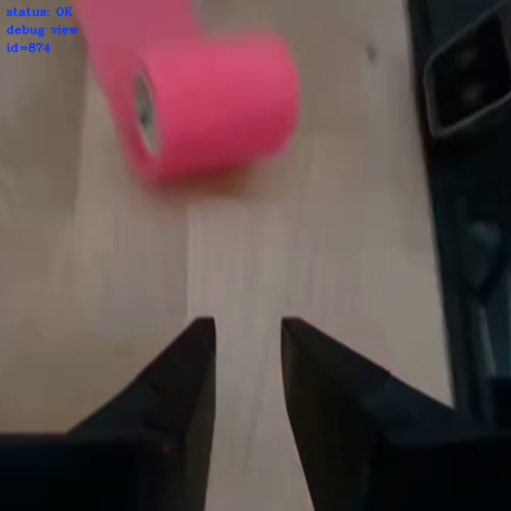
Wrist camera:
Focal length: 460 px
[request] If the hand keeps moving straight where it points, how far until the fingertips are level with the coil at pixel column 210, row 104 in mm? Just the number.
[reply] 68
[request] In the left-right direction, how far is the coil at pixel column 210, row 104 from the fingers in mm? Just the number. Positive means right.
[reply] -9
